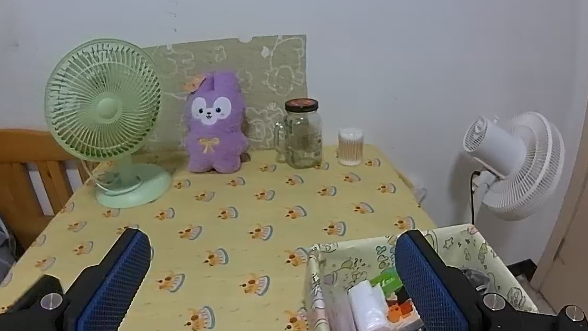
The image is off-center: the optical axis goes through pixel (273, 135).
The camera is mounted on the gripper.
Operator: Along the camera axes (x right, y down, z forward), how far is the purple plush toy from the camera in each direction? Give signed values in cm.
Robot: -11.6, -0.3, 68.3
